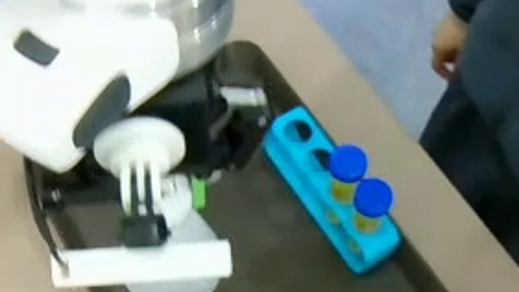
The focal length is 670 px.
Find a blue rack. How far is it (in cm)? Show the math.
Location: (298, 146)
Opposite edges: (275, 119), (383, 260)
Span in the image = √((383 − 275)² + (260 − 119)²) = 178 px
Physical span ≈ 17.4 cm
Depth = focal length × physical span / span in the image = 670 × 17.4 / 178 = 65.5 cm
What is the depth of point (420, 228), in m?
0.693
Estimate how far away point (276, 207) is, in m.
0.680
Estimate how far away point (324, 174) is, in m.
0.639
